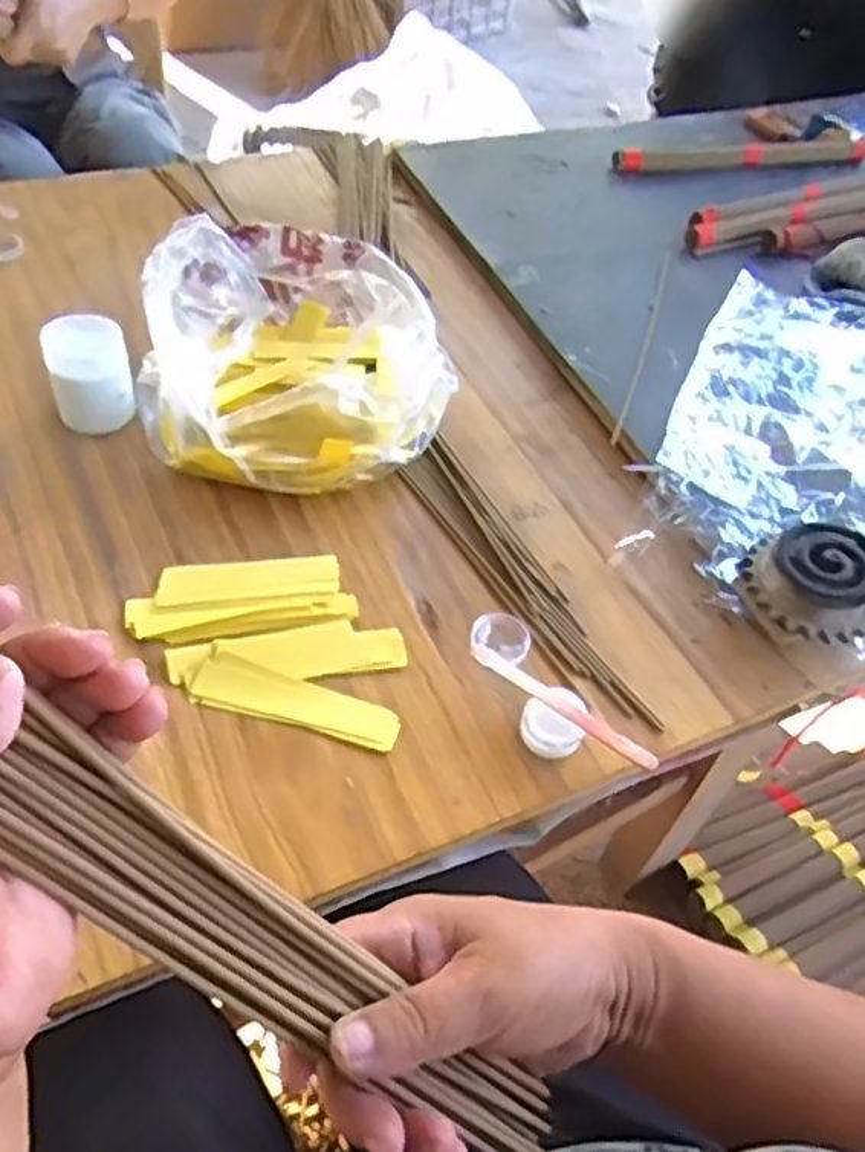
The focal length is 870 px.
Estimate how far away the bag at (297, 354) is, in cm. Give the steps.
Opposite edges: (136, 378), (458, 378)
Physical size ~ 24.3 cm
Apparent size = 458 - 136 = 322 px
Distance from the camera = focal length * physical size / apparent size = 870 * 24.3 / 322 = 65.7 cm
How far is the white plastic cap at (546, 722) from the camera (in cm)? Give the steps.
Opposite edges: (552, 686), (552, 760)
Physical size ~ 4.3 cm
Apparent size = 760 - 686 = 74 px
Distance from the camera = focal length * physical size / apparent size = 870 * 4.3 / 74 = 50.6 cm
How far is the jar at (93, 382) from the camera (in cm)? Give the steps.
Opposite edges: (75, 313), (103, 435)
Physical size ~ 9.0 cm
Apparent size = sqrt((103 - 75)**2 + (435 - 313)**2) = 125 px
Distance from the camera = focal length * physical size / apparent size = 870 * 9.0 / 125 = 62.6 cm
